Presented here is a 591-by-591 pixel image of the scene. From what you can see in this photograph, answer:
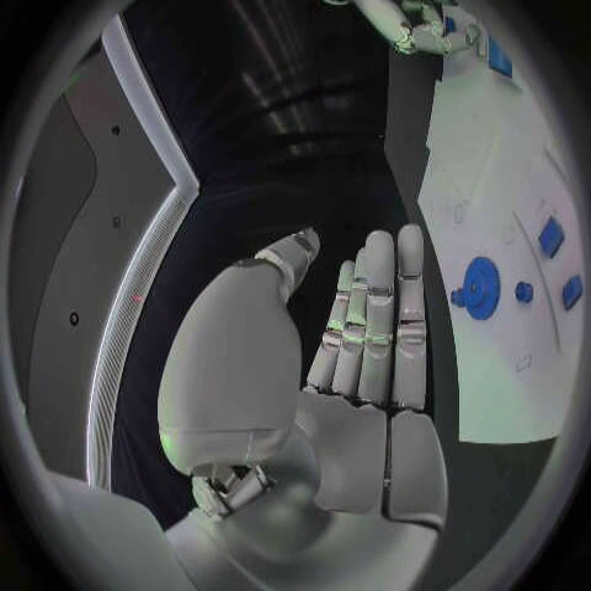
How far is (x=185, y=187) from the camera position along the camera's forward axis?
1249mm

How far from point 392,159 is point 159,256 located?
1583 millimetres

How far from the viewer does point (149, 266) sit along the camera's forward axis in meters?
0.994

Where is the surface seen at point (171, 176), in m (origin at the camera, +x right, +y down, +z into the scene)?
(-1.222, -0.917, 1.166)

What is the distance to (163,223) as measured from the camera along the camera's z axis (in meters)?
1.112

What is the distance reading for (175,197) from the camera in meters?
1.208

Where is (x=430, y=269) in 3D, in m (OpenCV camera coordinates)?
(0.272, -0.042, 0.273)

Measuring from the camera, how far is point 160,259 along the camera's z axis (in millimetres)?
1060

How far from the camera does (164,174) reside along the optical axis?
1.107m

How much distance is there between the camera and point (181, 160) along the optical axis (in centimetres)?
118.4

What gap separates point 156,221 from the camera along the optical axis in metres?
1.084

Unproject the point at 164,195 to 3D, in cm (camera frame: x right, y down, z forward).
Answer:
(-127.1, -75.9, 115.7)

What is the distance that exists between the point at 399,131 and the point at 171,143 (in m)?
1.903

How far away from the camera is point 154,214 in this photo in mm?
1114
